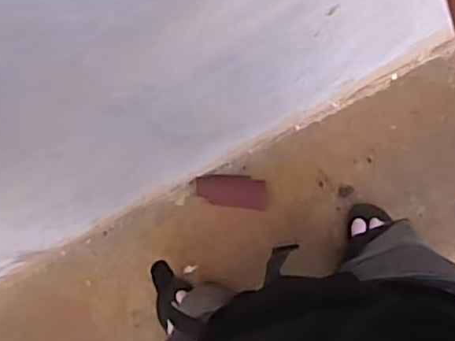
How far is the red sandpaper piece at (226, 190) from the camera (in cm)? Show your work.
Edges: (193, 187), (268, 195)
True span ~ 18.0 cm
Apparent span = sqrt((268 - 193)**2 + (195 - 187)**2) = 75 px
Focal length ~ 630 px
Depth = focal length * true span / apparent span = 630 * 18.0 / 75 = 151.2 cm
